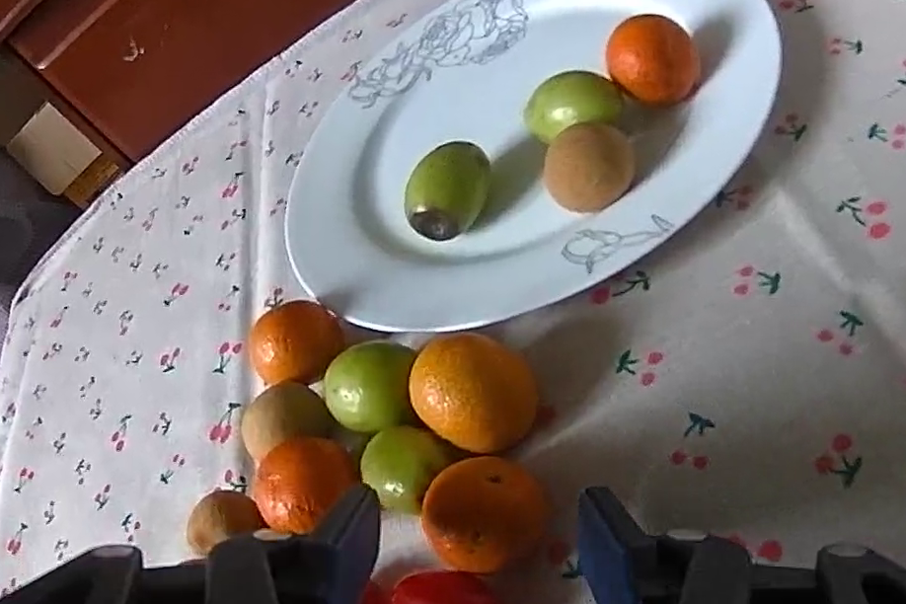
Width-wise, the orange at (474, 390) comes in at 3 centimeters.
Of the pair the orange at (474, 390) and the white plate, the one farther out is the white plate.
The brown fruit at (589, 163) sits 21 centimeters from the camera.
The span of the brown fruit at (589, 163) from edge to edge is 3 centimeters.
